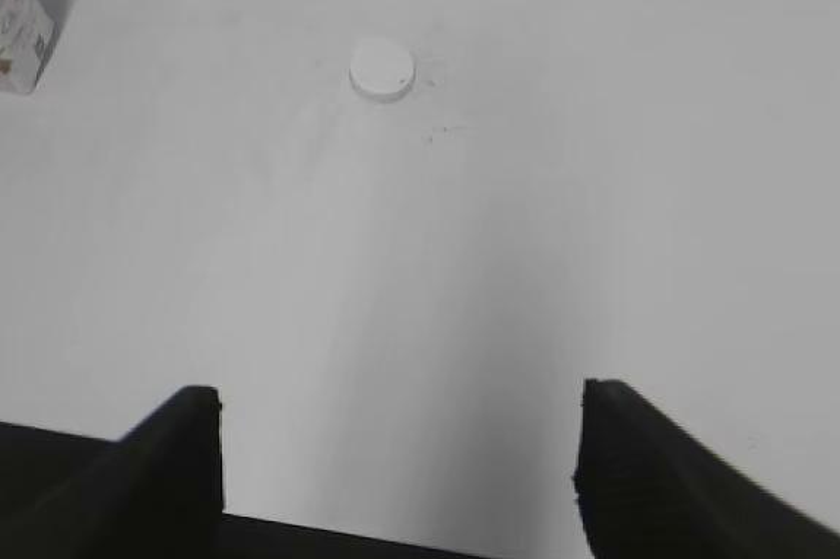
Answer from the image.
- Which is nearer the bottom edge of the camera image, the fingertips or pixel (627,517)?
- Pixel (627,517).
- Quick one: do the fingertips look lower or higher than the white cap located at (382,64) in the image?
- Lower.
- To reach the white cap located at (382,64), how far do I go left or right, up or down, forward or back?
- Left 0.3 inches, up 0.7 inches and forward 13.3 inches.
